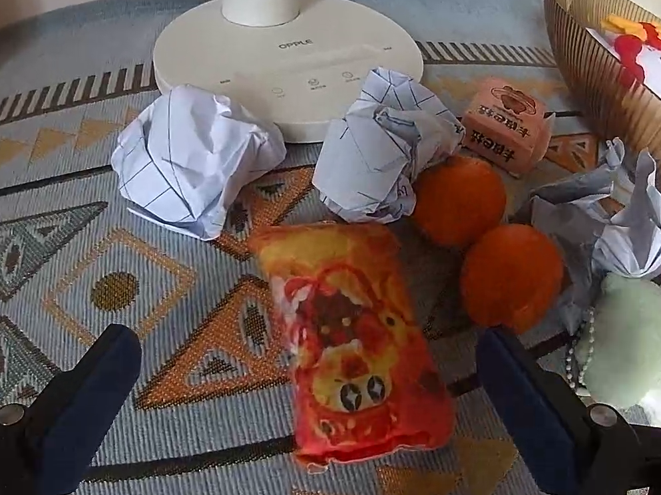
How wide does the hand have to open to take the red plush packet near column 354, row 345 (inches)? 1.6 in
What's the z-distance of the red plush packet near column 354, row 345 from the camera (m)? 0.109 m
